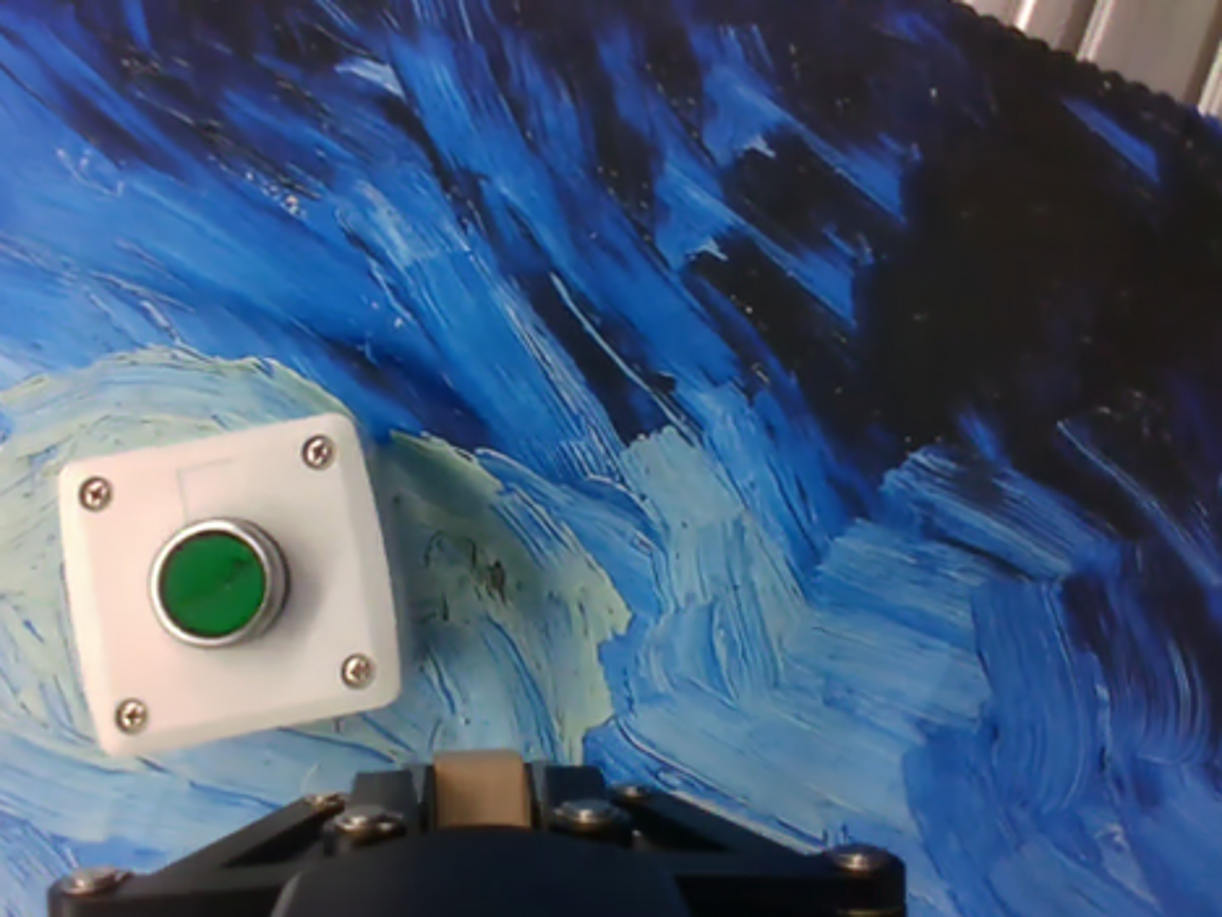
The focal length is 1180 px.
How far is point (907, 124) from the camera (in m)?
0.341
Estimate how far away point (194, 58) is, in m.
0.345
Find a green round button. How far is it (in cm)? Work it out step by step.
Location: (215, 586)
Opposite edges: (157, 585), (267, 585)
Span in the image = 267 − 157 = 110 px
True span ≈ 2.3 cm
Distance = focal length × true span ÷ span in the image = 1180 × 2.3 ÷ 110 = 24.7 cm
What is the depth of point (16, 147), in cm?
34.4
